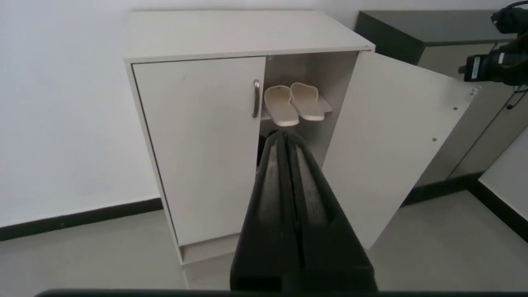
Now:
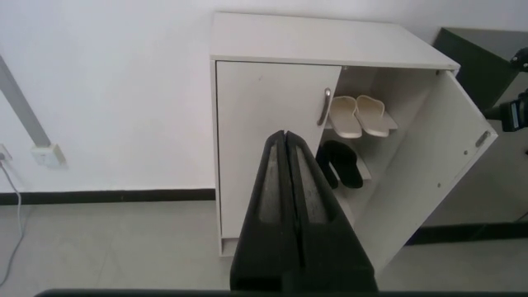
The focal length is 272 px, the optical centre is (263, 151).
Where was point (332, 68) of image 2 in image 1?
[257, 59]
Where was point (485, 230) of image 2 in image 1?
[423, 192]
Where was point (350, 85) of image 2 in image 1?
[284, 74]
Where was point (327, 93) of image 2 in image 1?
[256, 85]
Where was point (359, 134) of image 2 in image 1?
[296, 121]
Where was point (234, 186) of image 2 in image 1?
[180, 191]
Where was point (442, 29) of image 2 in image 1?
[360, 12]
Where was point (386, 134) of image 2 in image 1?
[322, 118]
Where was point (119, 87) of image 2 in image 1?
[33, 103]
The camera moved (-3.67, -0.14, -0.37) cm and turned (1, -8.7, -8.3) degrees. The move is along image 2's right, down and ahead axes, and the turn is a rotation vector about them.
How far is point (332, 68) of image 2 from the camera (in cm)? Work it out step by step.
In image 1: (257, 59)
Lens distortion: small
With the camera's turn undone = (257, 59) rotated by (-1, 8.7, 8.3) degrees = (311, 66)
Parallax in x = 311 - 332 = -21 px
Pixels from centre = 311 - 263 = 48 px
Depth = (focal length · move right - pixels from centre · move ahead) / parallax = (272 · (-3.67) - 48 · (-0.37)) / (-21) = (-998.24 - (-17.76)) / (-21) = -980.48 / (-21) = 46.7 cm
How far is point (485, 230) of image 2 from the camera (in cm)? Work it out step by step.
In image 1: (423, 192)
Lens distortion: small
With the camera's turn undone = (423, 192) rotated by (-1, 8.7, 8.3) degrees = (476, 230)
Parallax in x = 476 - 485 = -9 px, too small to triangulate
Depth by eye ≈ 96.3 cm
